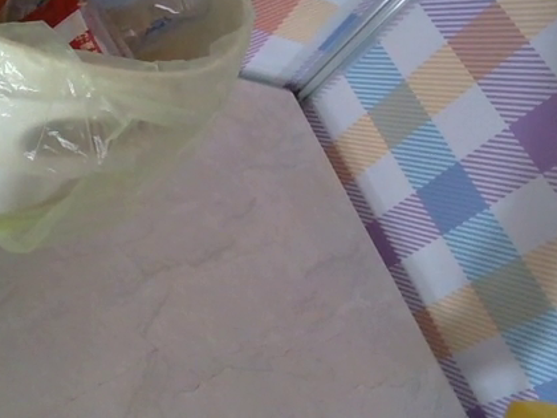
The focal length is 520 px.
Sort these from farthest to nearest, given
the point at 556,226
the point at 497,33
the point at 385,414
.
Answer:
the point at 497,33 → the point at 556,226 → the point at 385,414

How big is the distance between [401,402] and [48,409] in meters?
0.466

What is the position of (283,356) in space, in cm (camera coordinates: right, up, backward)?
(0.5, -16.7, -58.7)

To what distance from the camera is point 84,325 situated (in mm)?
442

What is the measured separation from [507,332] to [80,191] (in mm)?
764

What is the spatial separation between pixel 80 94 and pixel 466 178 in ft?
2.578

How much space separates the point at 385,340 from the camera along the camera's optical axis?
2.435ft

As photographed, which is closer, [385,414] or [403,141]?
[385,414]

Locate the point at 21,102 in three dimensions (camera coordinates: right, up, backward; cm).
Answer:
(-8.2, 3.4, -16.1)

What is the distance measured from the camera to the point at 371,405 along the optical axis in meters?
0.642

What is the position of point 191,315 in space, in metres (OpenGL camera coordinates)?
(-0.090, -0.110, -0.531)

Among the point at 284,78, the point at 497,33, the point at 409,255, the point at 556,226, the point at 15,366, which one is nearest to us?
the point at 15,366

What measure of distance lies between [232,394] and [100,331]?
0.489ft

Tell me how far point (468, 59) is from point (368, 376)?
1.727 ft

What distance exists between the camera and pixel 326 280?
729mm

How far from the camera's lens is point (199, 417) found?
1.537 feet

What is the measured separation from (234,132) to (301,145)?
0.517 ft

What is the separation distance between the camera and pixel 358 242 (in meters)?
0.845

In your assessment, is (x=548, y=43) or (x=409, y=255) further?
(x=409, y=255)

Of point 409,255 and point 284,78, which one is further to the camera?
point 284,78

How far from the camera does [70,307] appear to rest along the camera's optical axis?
0.443m

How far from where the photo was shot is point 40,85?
0.523ft

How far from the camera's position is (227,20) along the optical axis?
281 millimetres
